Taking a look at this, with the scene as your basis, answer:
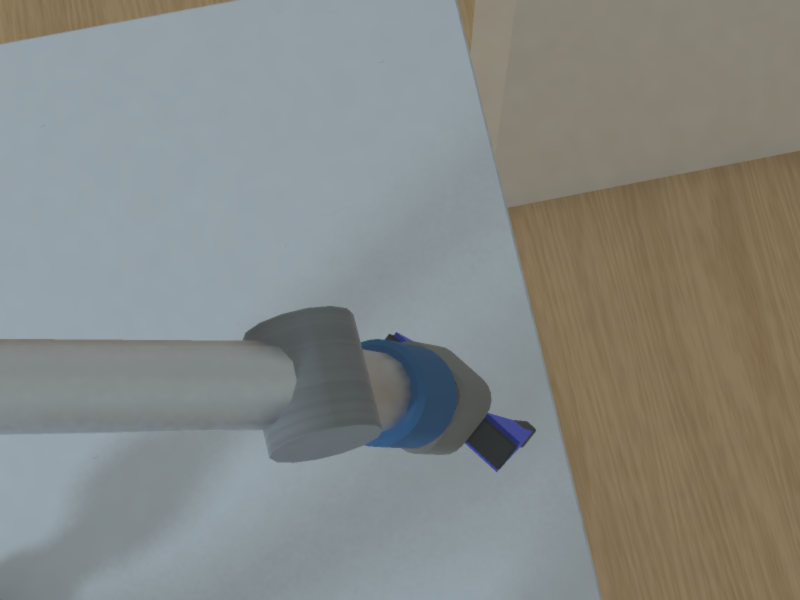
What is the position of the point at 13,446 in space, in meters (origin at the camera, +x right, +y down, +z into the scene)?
(-0.299, 0.113, 1.397)

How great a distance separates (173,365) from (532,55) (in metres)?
1.136

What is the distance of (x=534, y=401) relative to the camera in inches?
55.45

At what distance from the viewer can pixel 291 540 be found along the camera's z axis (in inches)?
54.12

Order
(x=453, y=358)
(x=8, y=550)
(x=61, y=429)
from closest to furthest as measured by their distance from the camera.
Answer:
(x=61, y=429), (x=453, y=358), (x=8, y=550)

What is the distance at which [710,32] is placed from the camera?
1.888 meters

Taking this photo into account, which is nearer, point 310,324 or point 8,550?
point 310,324

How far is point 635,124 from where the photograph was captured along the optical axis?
6.858 feet

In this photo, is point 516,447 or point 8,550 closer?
point 516,447

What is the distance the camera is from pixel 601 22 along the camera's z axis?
5.936ft

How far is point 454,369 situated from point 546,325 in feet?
4.269

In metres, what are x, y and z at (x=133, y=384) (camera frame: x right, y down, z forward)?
(-0.112, 0.036, 0.762)

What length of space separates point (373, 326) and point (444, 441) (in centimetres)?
49.8

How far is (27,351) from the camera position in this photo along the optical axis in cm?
74.8

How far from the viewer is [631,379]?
2204 mm

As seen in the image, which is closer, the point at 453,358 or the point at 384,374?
the point at 384,374

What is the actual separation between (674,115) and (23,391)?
1.451 m

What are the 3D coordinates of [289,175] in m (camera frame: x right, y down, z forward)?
(-0.090, -0.101, 1.466)

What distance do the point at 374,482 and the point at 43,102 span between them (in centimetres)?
41.9

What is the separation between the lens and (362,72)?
149.4 cm

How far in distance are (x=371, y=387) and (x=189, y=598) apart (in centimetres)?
58.8

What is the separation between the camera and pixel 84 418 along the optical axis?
2.482 feet

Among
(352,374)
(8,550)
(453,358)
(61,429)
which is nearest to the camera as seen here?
(61,429)
